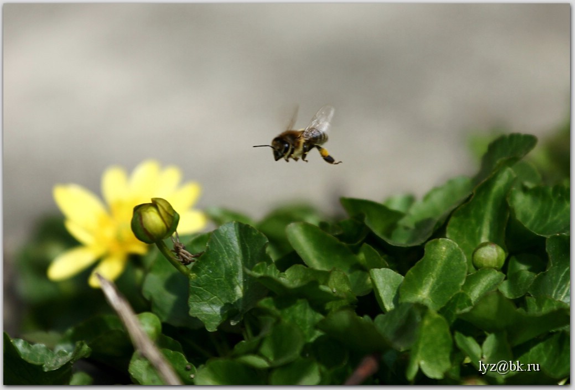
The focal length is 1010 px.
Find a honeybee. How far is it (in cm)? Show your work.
Location: (304, 138)
Endpoints: (274, 154), (333, 116)
Size in the image = sqrt((333 - 274)^2 + (154 - 116)^2) = 70 px
Real size ≈ 1.5 cm
Depth = focal length * real size / size in the image = 1010 * 1.5 / 70 = 21.6 cm
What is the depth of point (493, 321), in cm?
16.0
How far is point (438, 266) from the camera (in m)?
0.17
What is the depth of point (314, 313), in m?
0.17
